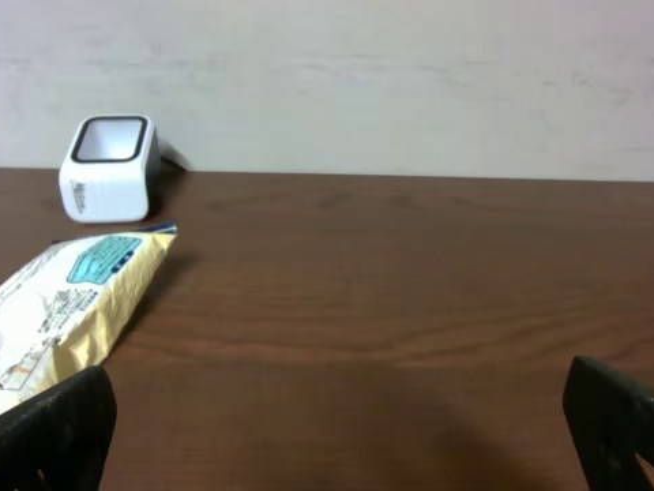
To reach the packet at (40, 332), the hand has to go left.
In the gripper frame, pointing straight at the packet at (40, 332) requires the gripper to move down.
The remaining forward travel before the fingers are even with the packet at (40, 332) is 0.166 m.
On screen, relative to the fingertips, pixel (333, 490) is lower.
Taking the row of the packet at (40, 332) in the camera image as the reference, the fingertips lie below it.
